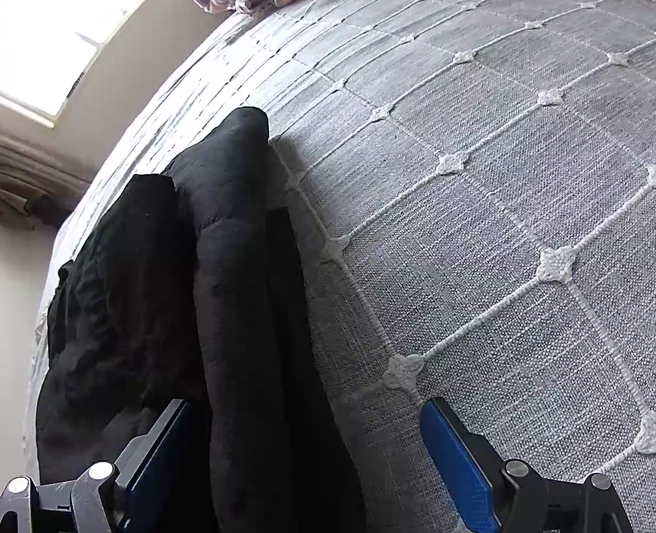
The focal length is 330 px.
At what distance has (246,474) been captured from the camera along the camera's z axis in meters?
0.08

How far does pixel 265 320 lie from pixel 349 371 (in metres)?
0.04

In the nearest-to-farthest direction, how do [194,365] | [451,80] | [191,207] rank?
[194,365] < [191,207] < [451,80]

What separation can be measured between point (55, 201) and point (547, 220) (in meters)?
2.85

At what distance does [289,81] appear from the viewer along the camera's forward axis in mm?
294

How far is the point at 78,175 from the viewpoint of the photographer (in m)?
1.99

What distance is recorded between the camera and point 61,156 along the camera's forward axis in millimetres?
1864

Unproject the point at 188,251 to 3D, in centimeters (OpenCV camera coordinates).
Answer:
(-6.1, -0.8, 13.6)

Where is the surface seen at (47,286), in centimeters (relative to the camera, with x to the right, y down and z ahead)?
(-118.4, 3.3, 102.4)

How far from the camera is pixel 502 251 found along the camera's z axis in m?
0.12

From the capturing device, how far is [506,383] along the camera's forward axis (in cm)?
9.5

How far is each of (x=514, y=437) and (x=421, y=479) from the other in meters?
0.04

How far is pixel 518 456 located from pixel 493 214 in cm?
9.2

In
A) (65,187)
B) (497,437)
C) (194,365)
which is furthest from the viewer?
(65,187)

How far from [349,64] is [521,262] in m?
0.22

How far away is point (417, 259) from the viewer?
136 mm

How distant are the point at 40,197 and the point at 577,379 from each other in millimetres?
2765

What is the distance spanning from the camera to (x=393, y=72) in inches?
7.96

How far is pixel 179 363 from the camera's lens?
11.2 centimetres

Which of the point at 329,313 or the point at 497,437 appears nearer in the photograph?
the point at 497,437

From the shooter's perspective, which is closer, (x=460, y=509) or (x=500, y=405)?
(x=460, y=509)

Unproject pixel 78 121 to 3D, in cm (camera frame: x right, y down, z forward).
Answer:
(-182.5, -119.0, 177.7)

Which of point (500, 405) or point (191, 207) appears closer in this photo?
point (500, 405)
